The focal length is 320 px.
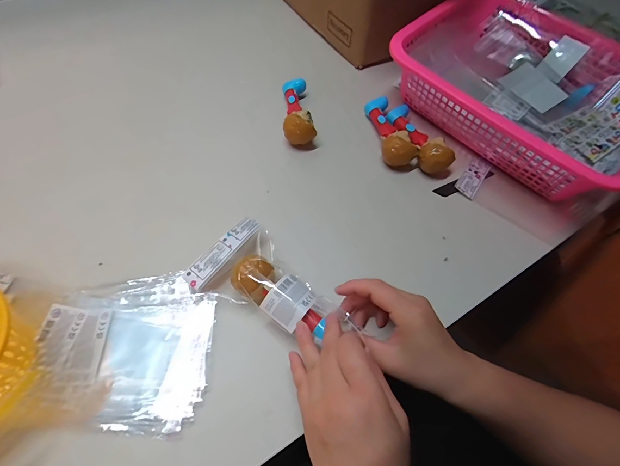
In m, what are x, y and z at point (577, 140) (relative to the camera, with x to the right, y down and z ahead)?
(0.368, -0.128, 0.438)

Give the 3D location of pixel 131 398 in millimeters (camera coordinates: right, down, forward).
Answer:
(-165, 154, 296)

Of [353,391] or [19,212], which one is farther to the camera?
[19,212]

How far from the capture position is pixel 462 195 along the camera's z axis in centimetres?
44.0

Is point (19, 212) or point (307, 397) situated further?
point (19, 212)

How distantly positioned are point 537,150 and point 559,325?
41.9 centimetres

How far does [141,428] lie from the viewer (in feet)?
0.939

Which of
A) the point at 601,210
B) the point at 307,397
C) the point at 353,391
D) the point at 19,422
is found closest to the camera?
the point at 353,391

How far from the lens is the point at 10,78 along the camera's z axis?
51.0 centimetres

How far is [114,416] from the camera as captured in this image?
11.36 inches

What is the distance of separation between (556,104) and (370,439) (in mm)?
567

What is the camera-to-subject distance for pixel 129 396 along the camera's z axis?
297 millimetres

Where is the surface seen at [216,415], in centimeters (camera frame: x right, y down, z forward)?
(-8.7, 16.9, 29.6)

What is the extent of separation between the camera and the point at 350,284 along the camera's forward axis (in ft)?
1.013

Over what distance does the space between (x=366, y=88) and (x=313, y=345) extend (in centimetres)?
45.0

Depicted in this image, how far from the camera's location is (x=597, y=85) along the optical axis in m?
0.487

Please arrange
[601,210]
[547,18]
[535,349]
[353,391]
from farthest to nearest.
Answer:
[535,349] → [547,18] → [601,210] → [353,391]

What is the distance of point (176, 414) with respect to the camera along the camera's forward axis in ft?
0.958

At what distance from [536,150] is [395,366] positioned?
30.4 cm

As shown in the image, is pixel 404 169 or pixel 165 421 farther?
pixel 404 169

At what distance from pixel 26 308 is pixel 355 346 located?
34.6 cm

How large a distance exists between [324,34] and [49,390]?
2.142 ft

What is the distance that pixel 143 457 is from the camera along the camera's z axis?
0.279 meters
